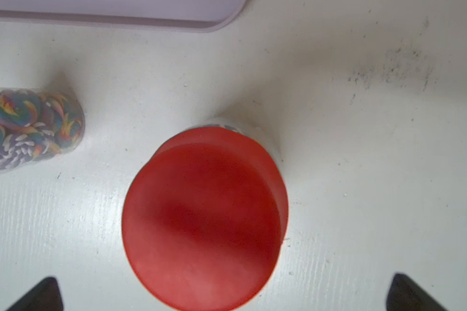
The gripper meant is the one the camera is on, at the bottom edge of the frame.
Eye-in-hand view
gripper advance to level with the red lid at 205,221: 1.3 in
